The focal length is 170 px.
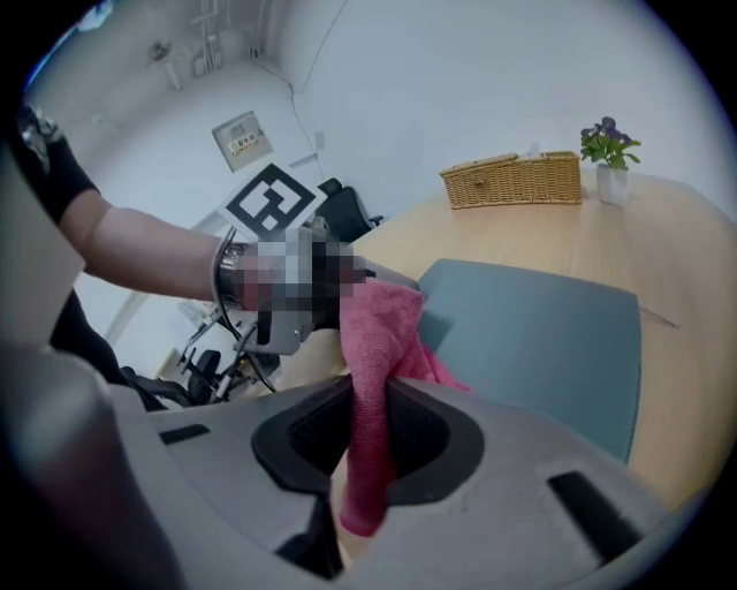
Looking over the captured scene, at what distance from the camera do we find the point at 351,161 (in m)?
1.450

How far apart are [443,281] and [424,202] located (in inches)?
22.41

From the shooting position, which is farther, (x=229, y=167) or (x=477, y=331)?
(x=229, y=167)

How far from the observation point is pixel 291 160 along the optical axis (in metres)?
1.589

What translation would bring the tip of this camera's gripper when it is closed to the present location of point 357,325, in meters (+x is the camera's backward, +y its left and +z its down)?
(-0.005, 0.001, -0.029)

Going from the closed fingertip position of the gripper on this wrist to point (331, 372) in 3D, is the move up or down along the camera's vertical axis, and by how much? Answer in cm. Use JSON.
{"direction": "down", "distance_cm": 3.7}

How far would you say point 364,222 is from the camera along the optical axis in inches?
72.27

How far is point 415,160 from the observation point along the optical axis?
97.2 centimetres

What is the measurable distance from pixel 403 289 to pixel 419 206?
581mm

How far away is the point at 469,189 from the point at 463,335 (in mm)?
391

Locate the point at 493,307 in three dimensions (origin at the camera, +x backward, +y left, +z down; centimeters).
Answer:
(-13.3, -11.0, 1.5)

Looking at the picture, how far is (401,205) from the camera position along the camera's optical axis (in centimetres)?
137.1

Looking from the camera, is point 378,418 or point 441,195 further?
point 441,195

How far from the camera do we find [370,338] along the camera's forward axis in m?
0.106

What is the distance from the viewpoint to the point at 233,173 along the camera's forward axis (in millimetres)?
1328

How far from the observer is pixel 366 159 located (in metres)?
1.297

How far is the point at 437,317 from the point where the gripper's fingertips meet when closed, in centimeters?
9.1

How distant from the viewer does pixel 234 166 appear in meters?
1.310

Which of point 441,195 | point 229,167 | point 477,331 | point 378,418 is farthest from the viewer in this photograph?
point 229,167

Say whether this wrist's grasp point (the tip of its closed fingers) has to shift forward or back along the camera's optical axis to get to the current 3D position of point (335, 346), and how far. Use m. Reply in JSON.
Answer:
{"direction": "forward", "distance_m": 0.100}

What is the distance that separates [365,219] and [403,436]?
2024 millimetres

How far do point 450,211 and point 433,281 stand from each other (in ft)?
1.046

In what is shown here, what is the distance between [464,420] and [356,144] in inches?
70.48

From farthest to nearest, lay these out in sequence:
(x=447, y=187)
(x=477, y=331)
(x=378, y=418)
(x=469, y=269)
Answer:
(x=447, y=187)
(x=469, y=269)
(x=477, y=331)
(x=378, y=418)

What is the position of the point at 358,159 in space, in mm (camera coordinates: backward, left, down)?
(-1369, 99, -1198)

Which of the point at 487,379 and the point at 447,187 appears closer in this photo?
the point at 487,379

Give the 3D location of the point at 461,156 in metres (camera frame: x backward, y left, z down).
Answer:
(-0.726, -0.492, -0.718)
